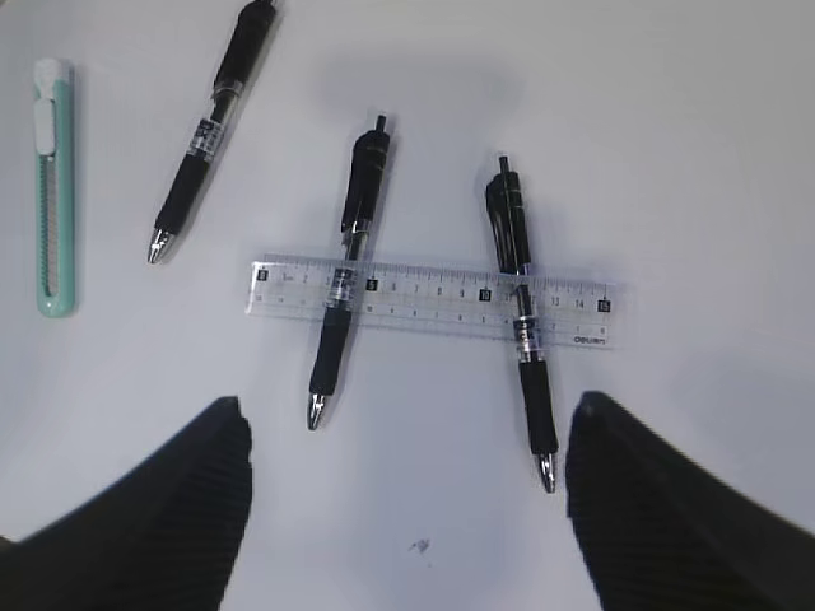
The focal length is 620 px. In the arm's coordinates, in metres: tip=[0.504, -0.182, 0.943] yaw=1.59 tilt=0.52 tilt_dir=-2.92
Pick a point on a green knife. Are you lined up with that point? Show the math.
Green knife: at (55, 183)
Going straight down, the gripper lands at: (436, 365)
Offset right in the picture ≈ -0.182 m
Offset up in the picture ≈ 0.088 m
Picture right, in the arm's axes = (cos(yaw), sin(yaw)) = (cos(1.59), sin(1.59)) = (-0.019, 1.000)
Picture up, in the arm's axes = (-sin(yaw), cos(yaw)) = (-1.000, -0.019)
Move = offset right × picture right + offset up × picture up = -0.182 × (-0.019, 1.000) + 0.088 × (-1.000, -0.019) = (-0.085, -0.184) m
New position = tip + move = (0.504, -0.182) + (-0.085, -0.184) = (0.419, -0.366) m
Distance to move = √((-0.085)² + (-0.184)²) = 0.203 m
Lined up (within 0.02 m)? 0.203 ≥ 0.02, so no
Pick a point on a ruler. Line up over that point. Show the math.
Ruler: at (434, 302)
Going straight down, the gripper lands at: (436, 365)
Offset right in the picture ≈ 0.000 m
Offset up in the picture ≈ 0.028 m
Picture right, in the arm's axes = (cos(yaw), sin(yaw)) = (cos(1.59), sin(1.59)) = (-0.019, 1.000)
Picture up, in the arm's axes = (-sin(yaw), cos(yaw)) = (-1.000, -0.019)
Move = offset right × picture right + offset up × picture up = 0.000 × (-0.019, 1.000) + 0.028 × (-1.000, -0.019) = (-0.028, -0.001) m
New position = tip + move = (0.504, -0.182) + (-0.028, -0.001) = (0.476, -0.183) m
Distance to move = √((-0.028)² + (-0.001)²) = 0.028 m
Lined up to begin with (within 0.02 m)? 0.028 ≥ 0.02, so no
